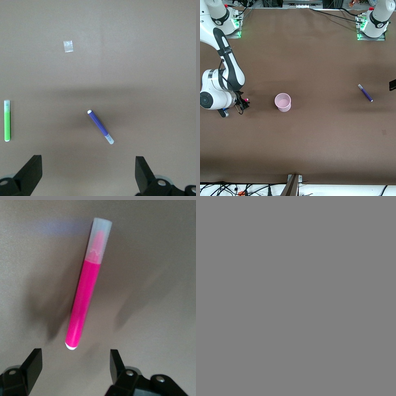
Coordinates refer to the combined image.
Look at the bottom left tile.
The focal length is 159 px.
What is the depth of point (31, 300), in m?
0.156
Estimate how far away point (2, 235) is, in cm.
12.8
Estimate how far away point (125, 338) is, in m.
0.198
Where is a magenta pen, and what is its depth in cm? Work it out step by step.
Position in the image: (85, 295)
Edge pixels: (70, 349), (103, 219)
Apparent size = √((103 - 70)² + (349 - 219)²) = 134 px
Real size ≈ 13.5 cm
Depth = focal length · real size / apparent size = 159 · 13.5 / 134 = 16.0 cm
